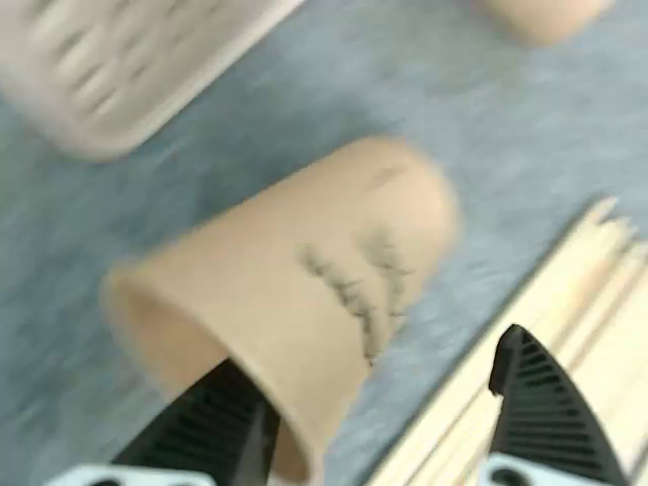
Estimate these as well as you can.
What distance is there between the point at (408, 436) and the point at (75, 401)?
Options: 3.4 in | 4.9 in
4.9 in
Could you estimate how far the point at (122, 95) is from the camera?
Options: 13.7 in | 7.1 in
7.1 in
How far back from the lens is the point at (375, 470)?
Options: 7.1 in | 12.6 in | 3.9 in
7.1 in
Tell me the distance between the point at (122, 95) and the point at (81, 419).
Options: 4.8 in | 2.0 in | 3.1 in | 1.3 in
4.8 in
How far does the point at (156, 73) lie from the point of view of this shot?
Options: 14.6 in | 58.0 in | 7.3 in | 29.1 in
7.3 in
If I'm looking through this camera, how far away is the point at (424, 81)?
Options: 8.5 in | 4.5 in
8.5 in
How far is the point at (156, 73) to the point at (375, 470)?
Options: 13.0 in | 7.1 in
7.1 in
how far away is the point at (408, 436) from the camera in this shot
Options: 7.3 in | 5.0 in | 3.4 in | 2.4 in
7.3 in
